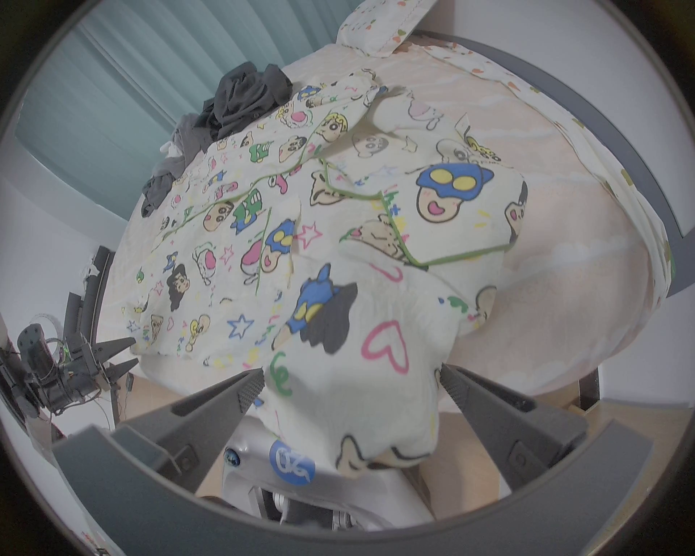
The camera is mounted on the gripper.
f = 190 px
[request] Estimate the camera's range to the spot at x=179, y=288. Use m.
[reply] 0.197 m
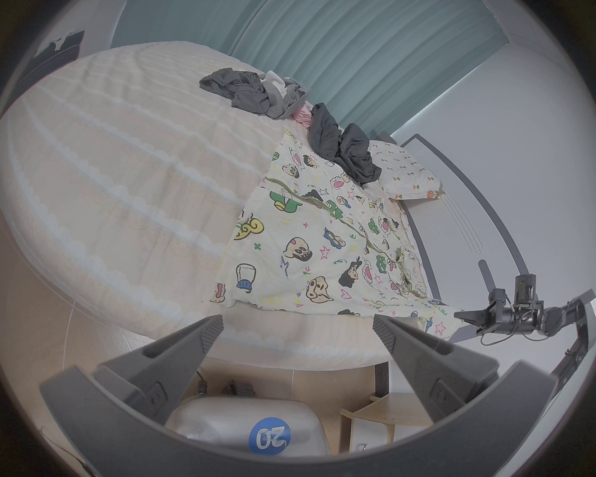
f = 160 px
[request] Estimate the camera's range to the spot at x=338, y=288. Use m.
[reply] 0.246 m
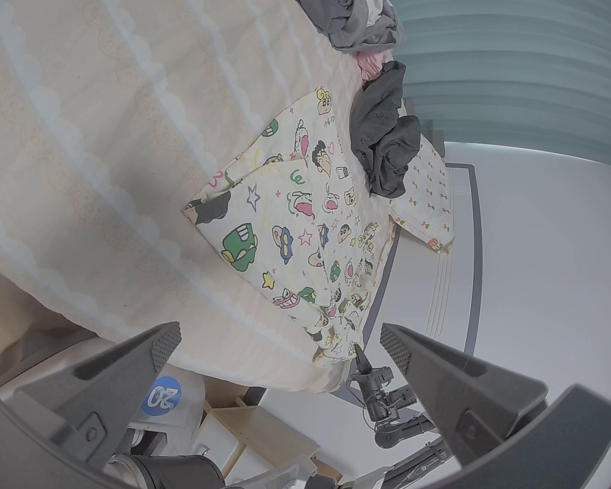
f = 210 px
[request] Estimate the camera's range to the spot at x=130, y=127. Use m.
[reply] 0.104 m
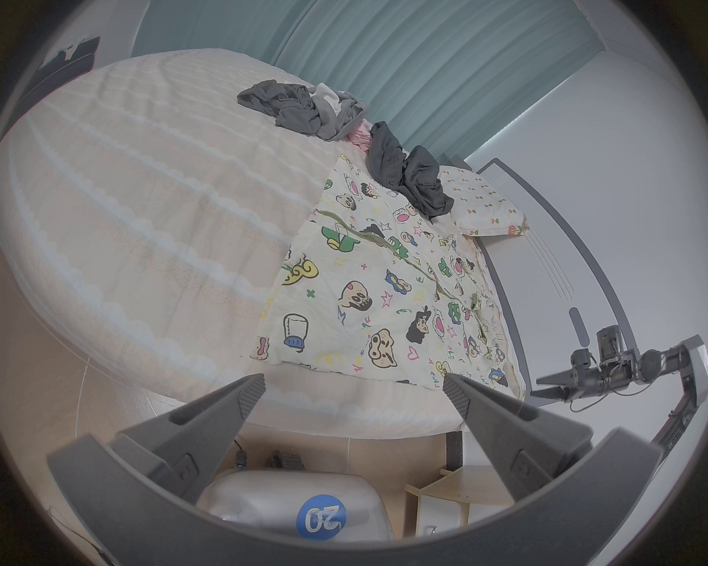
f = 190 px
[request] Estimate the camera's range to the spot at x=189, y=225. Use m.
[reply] 0.146 m
